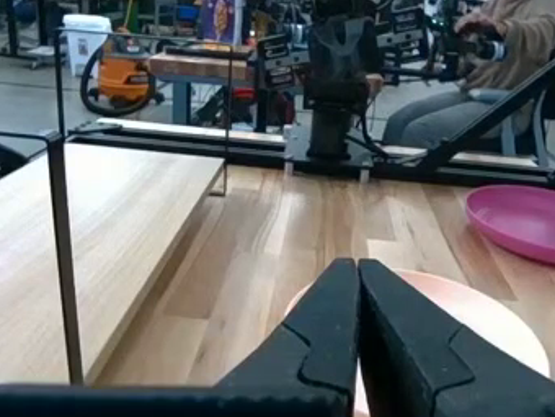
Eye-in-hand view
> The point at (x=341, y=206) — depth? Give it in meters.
approx. 0.655 m
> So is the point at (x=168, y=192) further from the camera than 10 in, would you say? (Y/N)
Y
